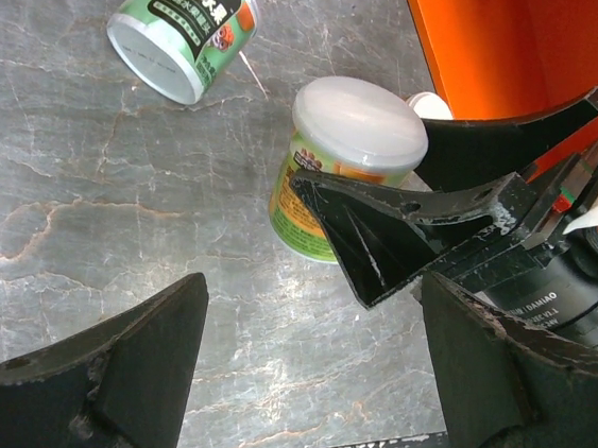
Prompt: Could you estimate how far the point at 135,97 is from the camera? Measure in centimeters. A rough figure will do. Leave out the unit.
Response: 28

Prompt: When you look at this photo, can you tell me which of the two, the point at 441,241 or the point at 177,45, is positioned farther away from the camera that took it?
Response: point at 177,45

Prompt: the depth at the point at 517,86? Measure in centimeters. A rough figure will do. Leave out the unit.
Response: 53

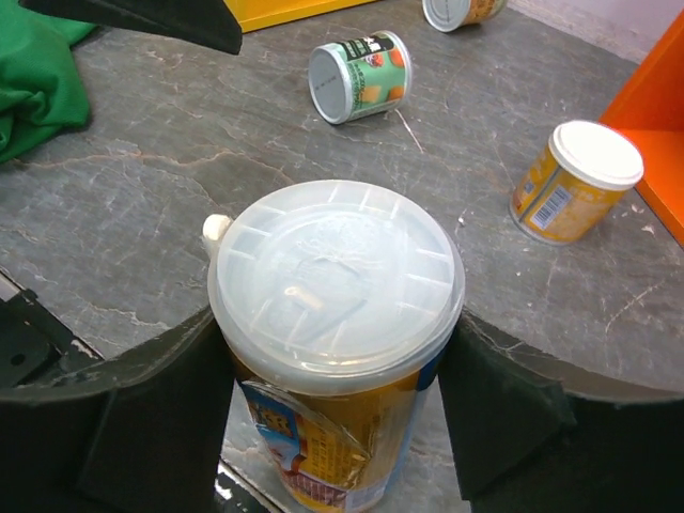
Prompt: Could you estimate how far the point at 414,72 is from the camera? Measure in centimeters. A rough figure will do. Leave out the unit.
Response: 46

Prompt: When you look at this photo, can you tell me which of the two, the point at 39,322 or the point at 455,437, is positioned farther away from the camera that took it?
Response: point at 39,322

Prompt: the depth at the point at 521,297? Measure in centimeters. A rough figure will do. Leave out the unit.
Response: 30

